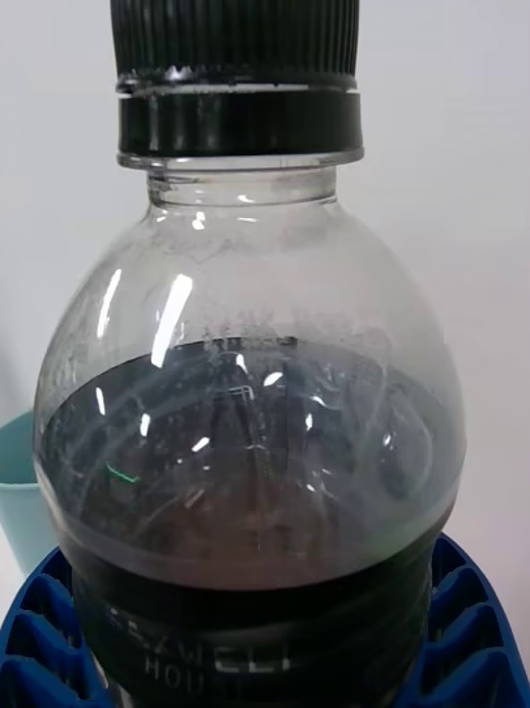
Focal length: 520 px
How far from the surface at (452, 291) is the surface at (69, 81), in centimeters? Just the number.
37.6

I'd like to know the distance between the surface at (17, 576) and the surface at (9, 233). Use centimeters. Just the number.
43.2

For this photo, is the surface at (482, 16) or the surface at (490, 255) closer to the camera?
surface at (482, 16)

